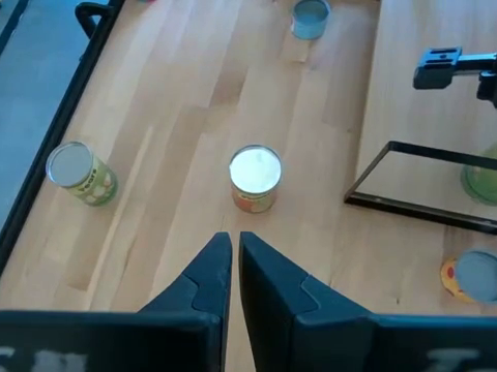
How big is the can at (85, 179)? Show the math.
True size ≈ 11.0 cm
Opposite edges: (55, 150), (108, 201)
Size in the image = √((108 - 55)² + (201 - 150)²) = 74 px
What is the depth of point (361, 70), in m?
0.557
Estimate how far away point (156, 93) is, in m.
0.596
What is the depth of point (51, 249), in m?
0.526
